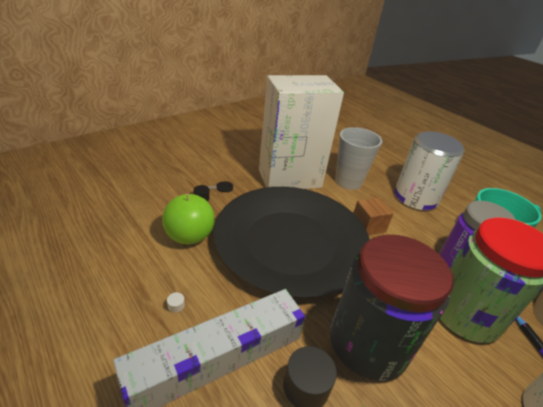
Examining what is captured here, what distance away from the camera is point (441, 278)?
0.315m

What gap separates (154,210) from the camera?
54.0cm

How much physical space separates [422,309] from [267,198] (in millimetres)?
312

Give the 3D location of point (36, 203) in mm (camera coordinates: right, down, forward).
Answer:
(-342, 1, 525)

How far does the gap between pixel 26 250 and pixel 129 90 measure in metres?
0.370

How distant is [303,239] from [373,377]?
0.204m

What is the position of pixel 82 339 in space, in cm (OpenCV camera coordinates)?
(-19.5, 14.0, 37.3)

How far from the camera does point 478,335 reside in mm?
405

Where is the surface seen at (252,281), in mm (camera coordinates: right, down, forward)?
(-23, 92, 430)

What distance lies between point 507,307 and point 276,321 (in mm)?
233

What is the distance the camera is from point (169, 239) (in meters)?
0.496

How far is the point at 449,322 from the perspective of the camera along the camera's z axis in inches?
16.55

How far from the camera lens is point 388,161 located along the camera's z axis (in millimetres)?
721

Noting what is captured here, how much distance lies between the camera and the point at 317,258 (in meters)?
0.491

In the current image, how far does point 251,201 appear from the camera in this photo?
0.556m

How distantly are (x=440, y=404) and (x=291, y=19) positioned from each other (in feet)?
2.619

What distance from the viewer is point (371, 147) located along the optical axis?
0.571 meters
